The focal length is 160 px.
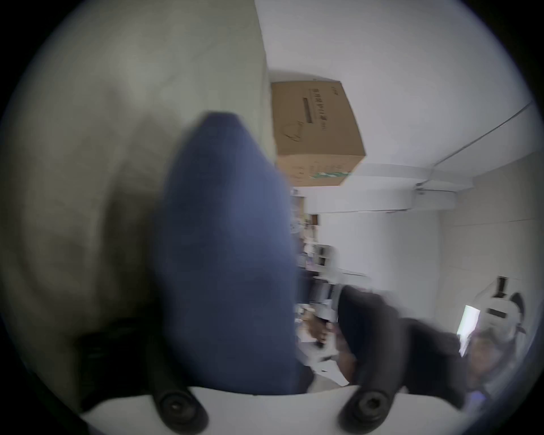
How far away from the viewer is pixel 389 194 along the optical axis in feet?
8.987

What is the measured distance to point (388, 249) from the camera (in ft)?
9.475

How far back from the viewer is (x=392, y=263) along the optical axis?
2.839 metres

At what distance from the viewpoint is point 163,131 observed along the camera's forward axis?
7.1cm

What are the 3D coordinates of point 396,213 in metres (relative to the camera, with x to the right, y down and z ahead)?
(2.765, -0.115, 2.905)

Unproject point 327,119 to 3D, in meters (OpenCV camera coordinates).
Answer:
(0.302, -0.543, 0.745)

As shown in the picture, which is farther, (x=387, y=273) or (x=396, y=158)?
(x=387, y=273)

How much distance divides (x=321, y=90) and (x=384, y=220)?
316.1 cm

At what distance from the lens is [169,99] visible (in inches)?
2.76

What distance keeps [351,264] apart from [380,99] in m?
2.975

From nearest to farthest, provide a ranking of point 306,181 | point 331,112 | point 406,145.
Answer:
1. point 331,112
2. point 306,181
3. point 406,145

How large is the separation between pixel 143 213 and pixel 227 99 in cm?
18.5

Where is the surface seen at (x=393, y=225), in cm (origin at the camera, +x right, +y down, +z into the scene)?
(267.1, 16.7, 290.3)

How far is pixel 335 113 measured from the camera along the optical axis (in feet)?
2.441

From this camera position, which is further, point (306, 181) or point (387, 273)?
point (387, 273)

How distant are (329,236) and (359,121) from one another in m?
2.315

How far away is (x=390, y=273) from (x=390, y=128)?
10.012 ft

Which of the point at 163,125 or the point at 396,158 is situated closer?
the point at 163,125

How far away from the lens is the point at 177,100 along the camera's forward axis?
78mm

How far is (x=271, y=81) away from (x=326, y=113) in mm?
457

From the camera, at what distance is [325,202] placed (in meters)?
2.967

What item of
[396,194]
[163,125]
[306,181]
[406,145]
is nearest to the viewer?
[163,125]

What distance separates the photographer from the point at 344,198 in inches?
114.25
